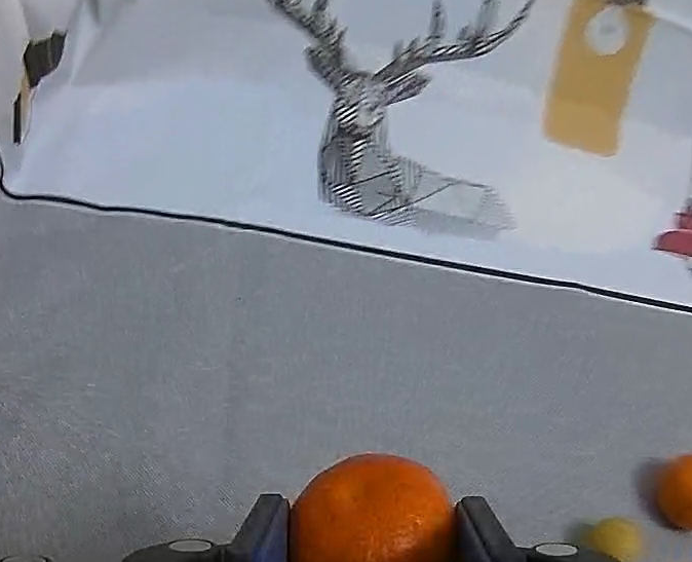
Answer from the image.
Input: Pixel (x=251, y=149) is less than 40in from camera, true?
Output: Yep.
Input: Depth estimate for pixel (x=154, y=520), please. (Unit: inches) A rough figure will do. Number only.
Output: 11
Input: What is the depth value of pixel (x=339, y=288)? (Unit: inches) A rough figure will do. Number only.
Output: 16
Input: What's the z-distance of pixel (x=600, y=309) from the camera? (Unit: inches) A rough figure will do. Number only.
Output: 18
